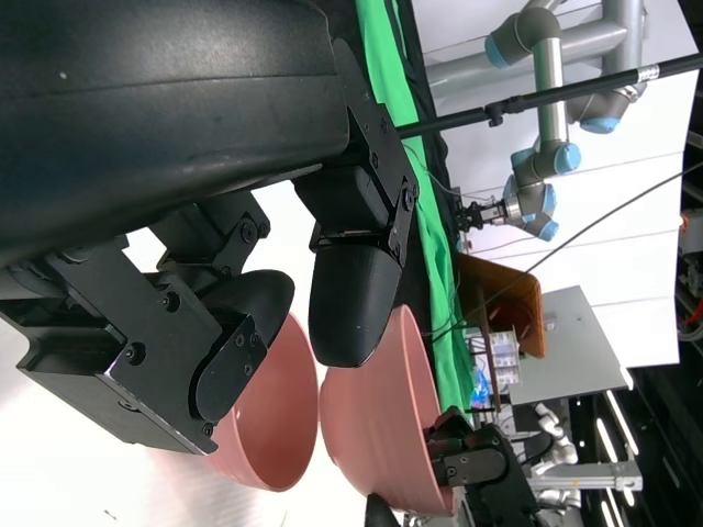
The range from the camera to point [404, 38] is 1.10 m.
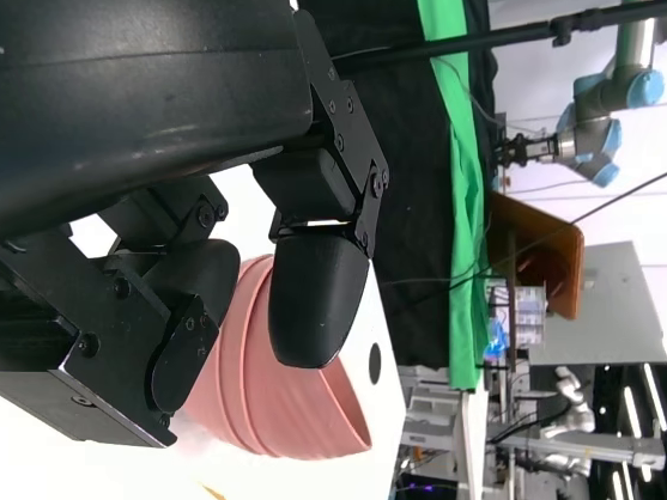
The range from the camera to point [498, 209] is 1.21 m.
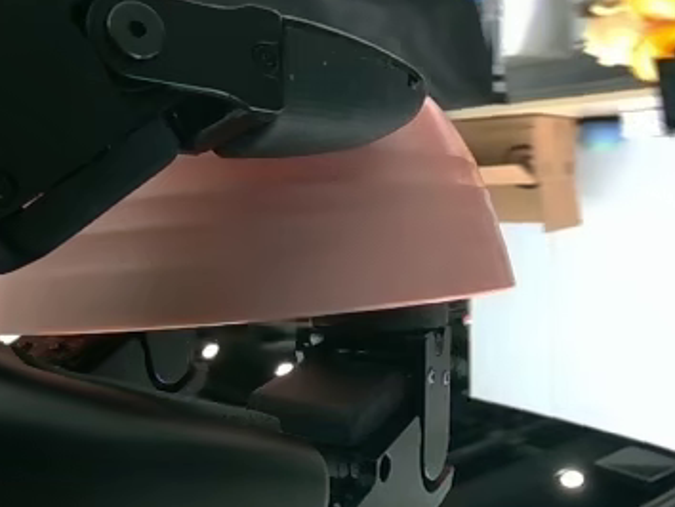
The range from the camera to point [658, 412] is 2.07 m.
